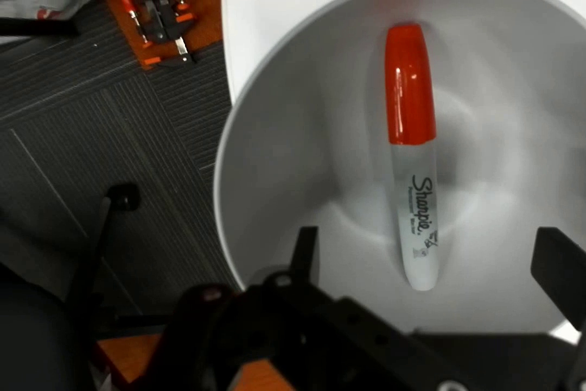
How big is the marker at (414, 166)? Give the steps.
Physical size: about 13.4 cm
Endpoints: (404, 25), (424, 290)
Size in the image = sqrt((424 - 404)^2 + (290 - 25)^2) = 266 px
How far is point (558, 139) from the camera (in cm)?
18.7
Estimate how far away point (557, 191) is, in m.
0.194
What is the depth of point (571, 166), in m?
0.186
